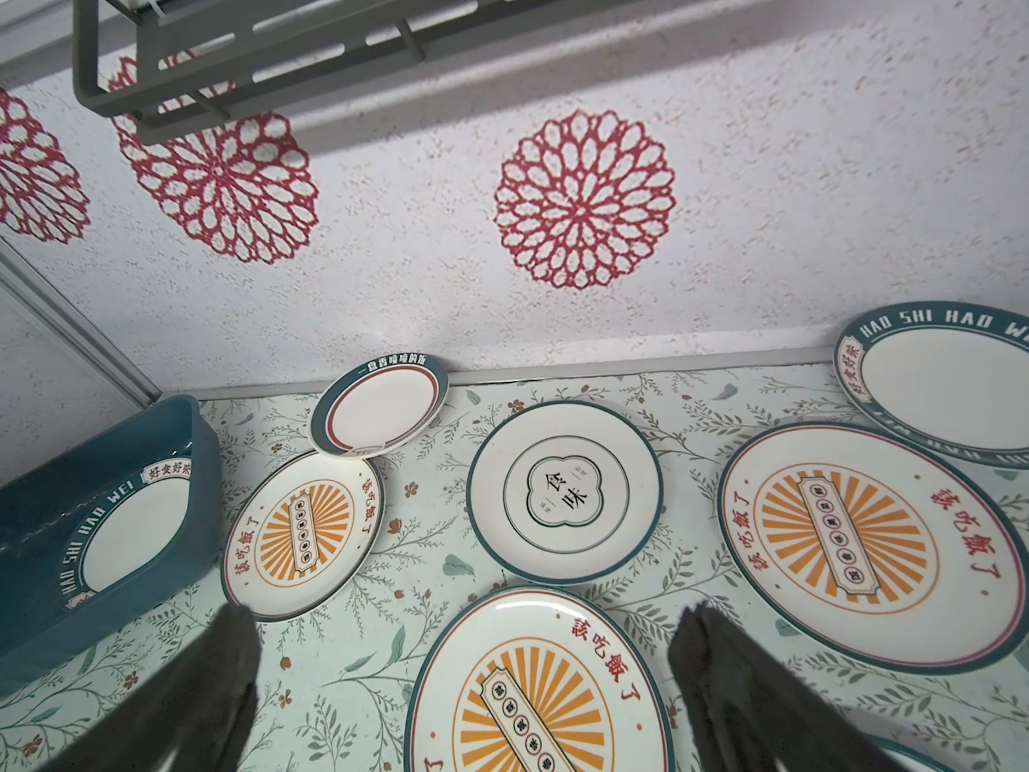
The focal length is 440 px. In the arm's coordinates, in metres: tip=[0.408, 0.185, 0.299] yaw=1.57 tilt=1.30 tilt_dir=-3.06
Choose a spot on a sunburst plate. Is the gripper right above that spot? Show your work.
Sunburst plate: at (540, 700)
Where the gripper would land: below the image
Gap right in the image ≈ -0.034 m
Gap up in the image ≈ 0.050 m
Image right, in the arm's axes = (cos(yaw), sin(yaw)) = (cos(1.57), sin(1.57)) = (0.001, 1.000)
Image up, in the arm's axes = (-sin(yaw), cos(yaw)) = (-1.000, 0.001)
Move = gap right × image right + gap up × image up = -0.034 × (0.001, 1.000) + 0.050 × (-1.000, 0.001) = (-0.050, -0.034) m
Target = tip + move = (0.408, 0.185) + (-0.050, -0.034) = (0.358, 0.151) m
Length of the move = √((-0.050)² + (-0.034)²) = 0.060 m
Lined up (within 0.02 m)? 0.060 ≥ 0.02, so no
